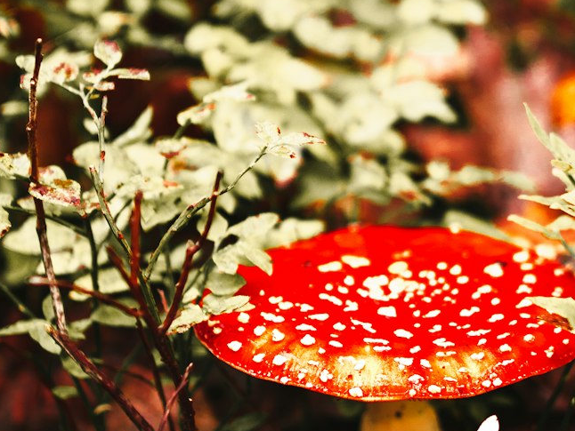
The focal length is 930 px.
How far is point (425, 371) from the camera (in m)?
0.254
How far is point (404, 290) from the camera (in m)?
0.280
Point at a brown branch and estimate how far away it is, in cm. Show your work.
Position in the image: (37, 201)
Opposite edges: (37, 41), (59, 337)
Size in pixels = √((59 − 37)² + (337 − 41)²) = 297 px
Actual size ≈ 7.9 cm
Distance from the camera = focal length × actual size ÷ size in pixels = 930 × 7.9 ÷ 297 = 24.7 cm
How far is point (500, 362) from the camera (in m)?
0.259
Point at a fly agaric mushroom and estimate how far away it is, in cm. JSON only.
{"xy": [401, 355], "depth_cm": 25.6}
